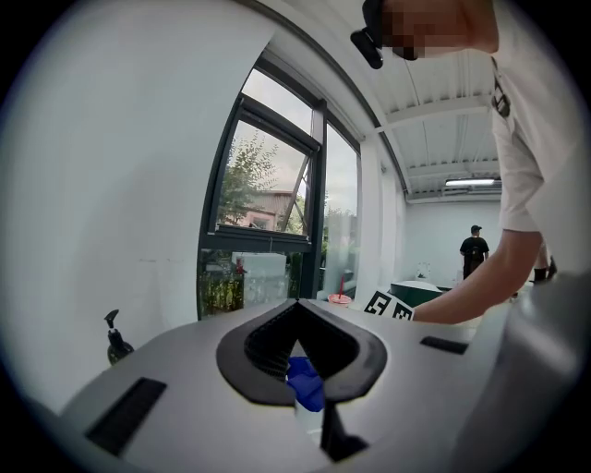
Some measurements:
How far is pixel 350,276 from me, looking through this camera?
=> 189.5 cm
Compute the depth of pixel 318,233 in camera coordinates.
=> 101.2 cm
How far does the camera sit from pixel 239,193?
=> 73.4 cm
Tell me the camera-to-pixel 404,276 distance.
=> 321.4 cm
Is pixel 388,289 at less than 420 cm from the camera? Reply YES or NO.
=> YES
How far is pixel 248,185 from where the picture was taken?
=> 77.1 cm
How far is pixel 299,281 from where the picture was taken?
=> 108.8 cm
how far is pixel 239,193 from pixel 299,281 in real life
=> 78.7 cm
